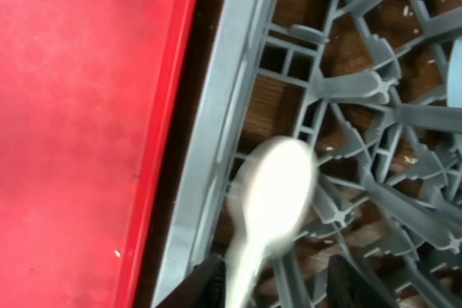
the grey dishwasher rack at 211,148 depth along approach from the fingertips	27 mm
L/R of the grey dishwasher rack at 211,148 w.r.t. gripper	Left
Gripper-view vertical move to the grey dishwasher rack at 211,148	Up
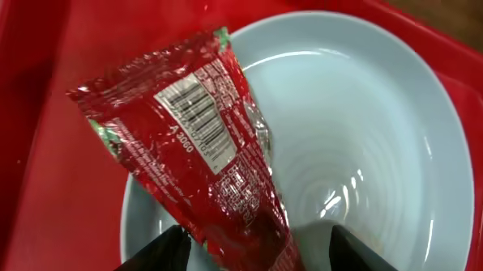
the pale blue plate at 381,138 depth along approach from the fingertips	70 mm
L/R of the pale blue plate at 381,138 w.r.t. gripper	Right
